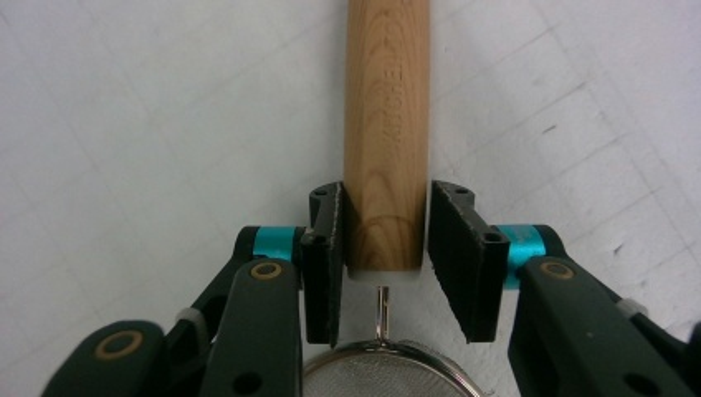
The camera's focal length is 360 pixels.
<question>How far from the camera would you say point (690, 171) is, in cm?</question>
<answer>About 10.7 cm.</answer>
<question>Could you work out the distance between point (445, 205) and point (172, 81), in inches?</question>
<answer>About 3.6 in.</answer>
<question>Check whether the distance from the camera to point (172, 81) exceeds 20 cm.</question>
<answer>No.</answer>
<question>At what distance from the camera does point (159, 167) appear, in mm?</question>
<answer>About 111 mm.</answer>
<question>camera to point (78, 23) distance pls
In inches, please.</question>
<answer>About 4.4 in.</answer>
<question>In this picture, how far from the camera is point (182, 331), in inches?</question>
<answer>About 2.4 in.</answer>
